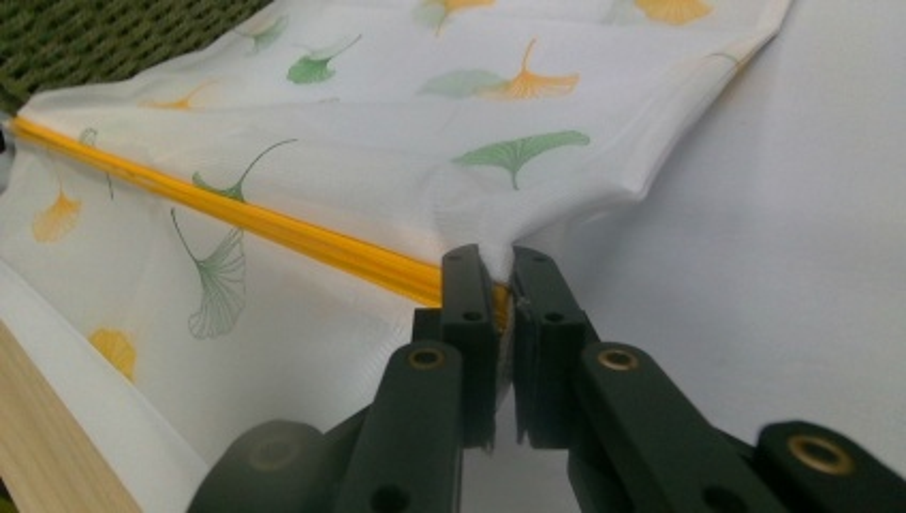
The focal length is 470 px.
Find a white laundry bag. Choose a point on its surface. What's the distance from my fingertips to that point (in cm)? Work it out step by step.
Where the fingertips would meet: at (488, 283), depth ≈ 11.2 cm
White laundry bag: at (246, 193), depth ≈ 19.7 cm
Forward = object depth - fingertip depth = 19.7 - 11.2 = 8.5 cm
Right of the fingertips ≈ -9.6 cm
Down from the fingertips ≈ -3.3 cm
Total distance = √(forward² + right² + down²) = √(8.5² + (-9.6)² + (-3.3)²) = 13.2 cm
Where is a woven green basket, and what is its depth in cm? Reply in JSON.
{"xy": [73, 41], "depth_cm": 32.6}
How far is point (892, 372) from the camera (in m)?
0.132
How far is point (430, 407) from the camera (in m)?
0.062
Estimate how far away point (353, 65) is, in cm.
31.4
